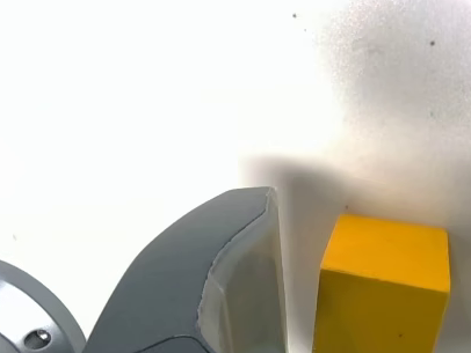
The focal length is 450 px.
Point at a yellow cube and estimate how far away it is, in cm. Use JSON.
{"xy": [384, 278], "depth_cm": 13.9}
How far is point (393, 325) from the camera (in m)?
0.145
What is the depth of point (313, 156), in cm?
16.7
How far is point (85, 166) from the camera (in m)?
0.200
